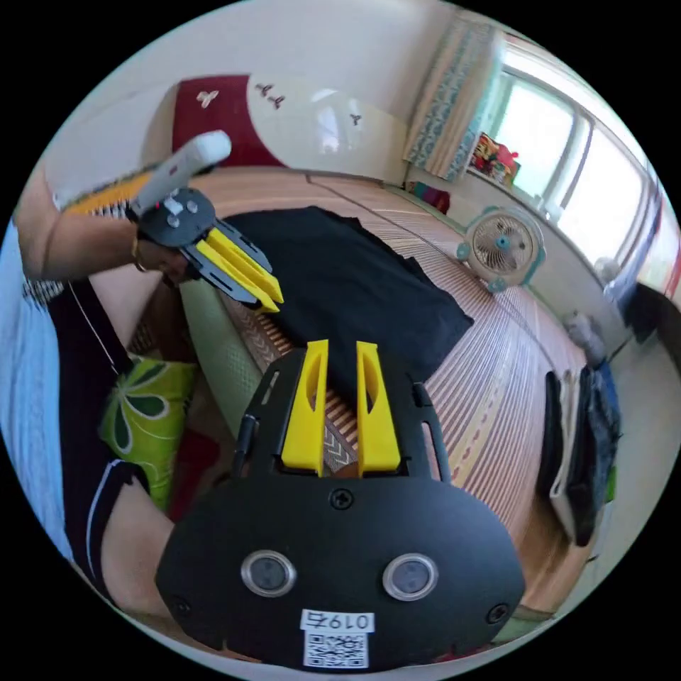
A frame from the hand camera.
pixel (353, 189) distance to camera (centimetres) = 157.0
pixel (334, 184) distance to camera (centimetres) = 157.3
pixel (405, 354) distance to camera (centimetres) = 46.3
